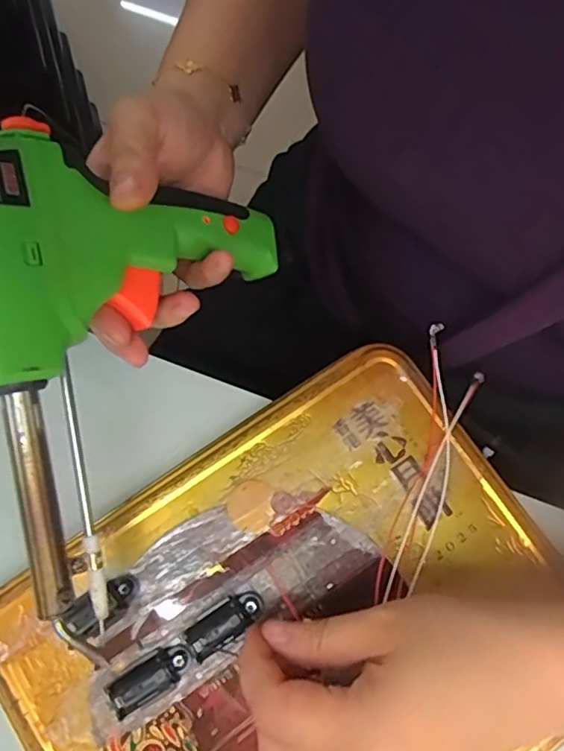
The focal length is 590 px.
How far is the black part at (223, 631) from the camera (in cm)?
25.8
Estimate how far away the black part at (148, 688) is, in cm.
24.6
